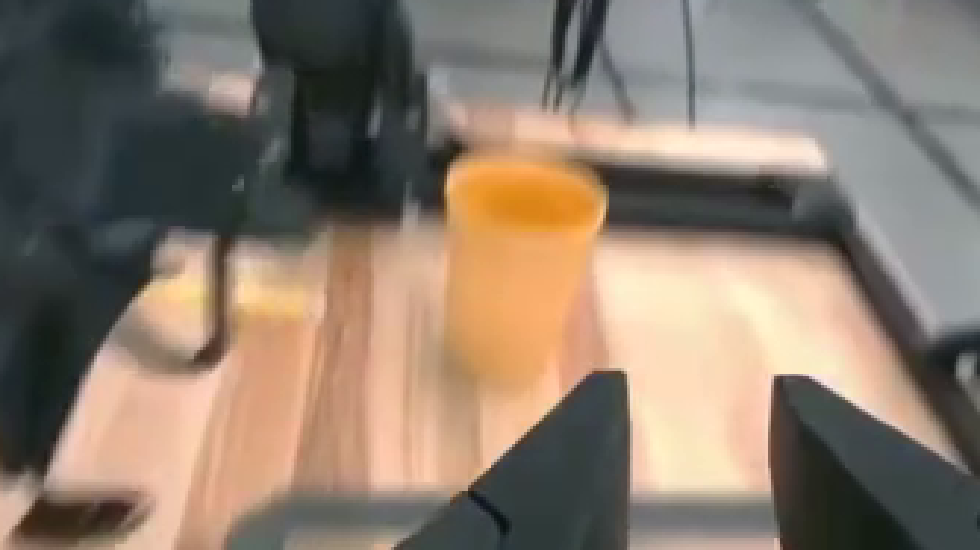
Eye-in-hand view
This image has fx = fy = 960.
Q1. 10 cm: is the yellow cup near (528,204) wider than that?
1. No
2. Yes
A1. 1

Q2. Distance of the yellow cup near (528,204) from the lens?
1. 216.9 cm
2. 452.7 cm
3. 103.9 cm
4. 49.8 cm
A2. 4

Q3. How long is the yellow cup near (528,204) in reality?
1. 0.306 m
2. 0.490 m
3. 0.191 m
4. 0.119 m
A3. 4

